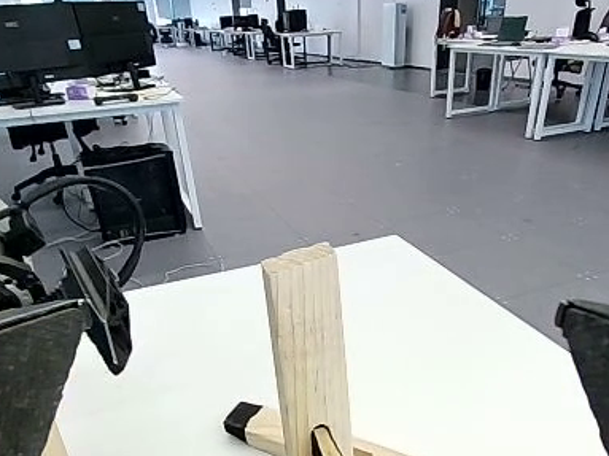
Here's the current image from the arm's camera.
please estimate depth for the surface at (438, 278) about 674 mm
please estimate depth for the surface at (476, 334) about 547 mm
please estimate depth for the surface at (31, 296) about 308 mm
please estimate depth for the surface at (382, 425) about 420 mm
